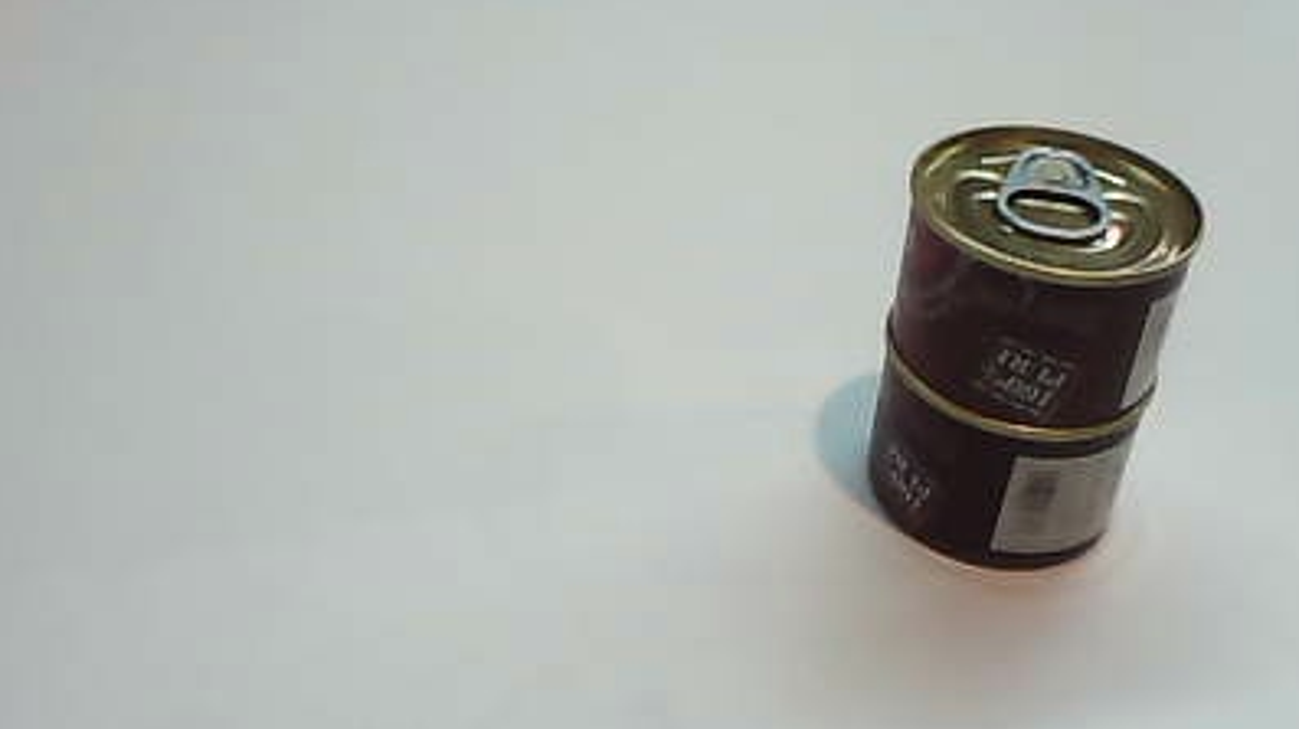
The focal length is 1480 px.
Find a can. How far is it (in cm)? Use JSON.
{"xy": [1048, 253], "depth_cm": 26.2}
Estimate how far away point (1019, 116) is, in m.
0.456
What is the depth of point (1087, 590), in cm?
29.5
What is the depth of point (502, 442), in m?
0.319
